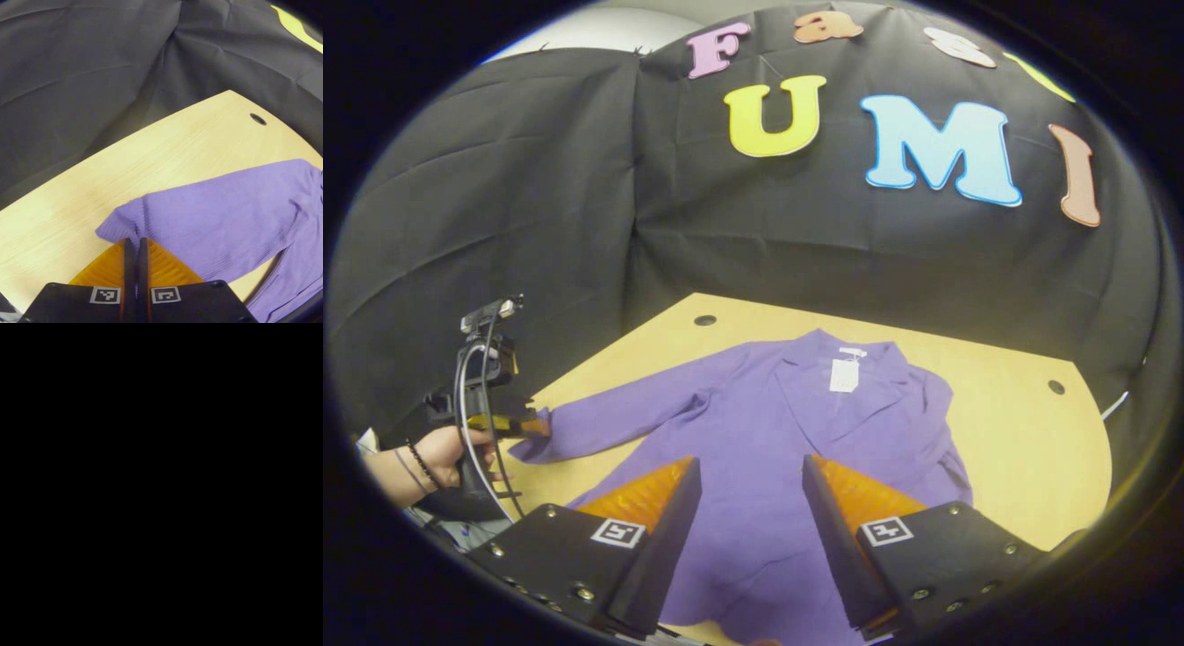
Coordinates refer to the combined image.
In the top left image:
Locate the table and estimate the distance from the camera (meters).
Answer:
(62, 214), 0.157 meters

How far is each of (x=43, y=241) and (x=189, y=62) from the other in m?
0.952

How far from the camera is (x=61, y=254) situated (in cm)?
12.3

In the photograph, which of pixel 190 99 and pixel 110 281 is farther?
pixel 190 99

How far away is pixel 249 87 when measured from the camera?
0.597 m

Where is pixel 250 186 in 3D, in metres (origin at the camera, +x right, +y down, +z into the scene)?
(0.137, 0.039, 0.227)

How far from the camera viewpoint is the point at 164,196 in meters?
0.193

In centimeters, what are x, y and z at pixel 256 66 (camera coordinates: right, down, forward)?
(42.0, -45.2, 51.7)

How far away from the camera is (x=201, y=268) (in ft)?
0.427

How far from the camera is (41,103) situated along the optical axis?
51.1 centimetres

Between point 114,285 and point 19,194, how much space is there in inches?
37.78

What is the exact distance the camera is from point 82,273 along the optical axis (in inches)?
2.75

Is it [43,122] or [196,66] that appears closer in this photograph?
[43,122]

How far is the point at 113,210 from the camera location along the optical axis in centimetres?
17.0

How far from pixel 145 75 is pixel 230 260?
0.938m

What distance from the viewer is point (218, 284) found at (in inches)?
2.34

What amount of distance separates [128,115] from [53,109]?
45.0cm

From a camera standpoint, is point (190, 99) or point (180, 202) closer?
point (180, 202)
